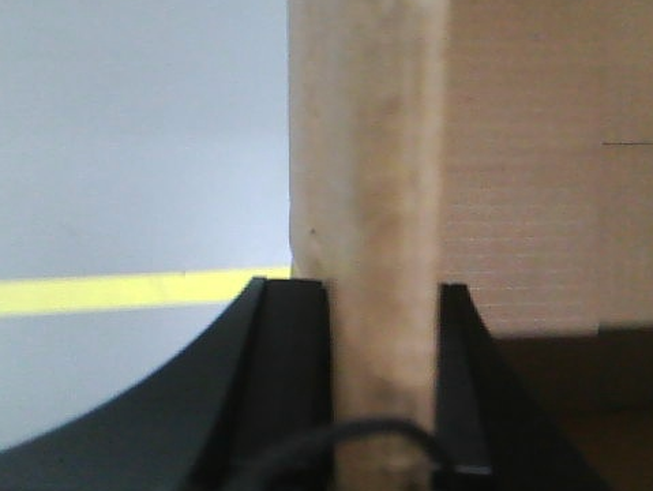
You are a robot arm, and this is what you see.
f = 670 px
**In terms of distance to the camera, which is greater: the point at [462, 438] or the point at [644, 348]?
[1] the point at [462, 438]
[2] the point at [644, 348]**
2

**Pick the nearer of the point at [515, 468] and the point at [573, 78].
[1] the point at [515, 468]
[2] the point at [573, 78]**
1

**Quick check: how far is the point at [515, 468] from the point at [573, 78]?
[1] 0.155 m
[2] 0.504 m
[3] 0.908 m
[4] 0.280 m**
4

